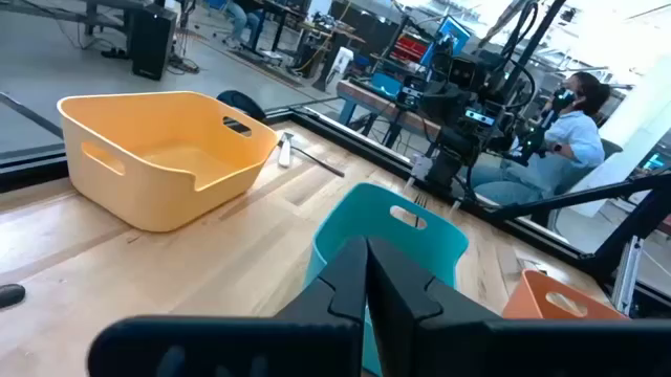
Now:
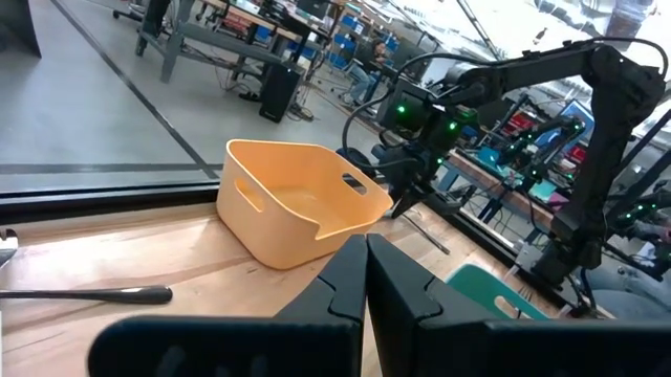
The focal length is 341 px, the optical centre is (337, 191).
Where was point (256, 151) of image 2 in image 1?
[106, 108]
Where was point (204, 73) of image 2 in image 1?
[45, 30]
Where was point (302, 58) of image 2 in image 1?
[169, 0]
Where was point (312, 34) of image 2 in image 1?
out of view
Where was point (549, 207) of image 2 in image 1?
[439, 121]
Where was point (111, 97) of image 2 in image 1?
out of view
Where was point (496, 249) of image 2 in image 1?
[394, 166]
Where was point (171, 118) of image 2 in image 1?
[13, 93]
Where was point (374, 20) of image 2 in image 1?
out of view
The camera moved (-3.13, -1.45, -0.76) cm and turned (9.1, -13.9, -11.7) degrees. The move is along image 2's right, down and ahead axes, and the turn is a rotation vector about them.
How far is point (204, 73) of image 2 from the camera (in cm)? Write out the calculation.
Match in image 1: (45, 30)
Lens distortion: small
Corrected for the turn = (45, 30) rotated by (-9.1, 13.9, 11.7) degrees = (202, 72)
Shift in x = 202 - 204 = -2 px, too small to triangulate
Depth ≈ 385.6 cm
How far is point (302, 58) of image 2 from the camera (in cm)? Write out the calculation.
Match in image 1: (169, 0)
Lens distortion: small
Corrected for the turn = (169, 0) rotated by (-9.1, 13.9, 11.7) degrees = (300, 58)
Shift in x = 300 - 302 = -2 px, too small to triangulate
Depth ≈ 387.4 cm
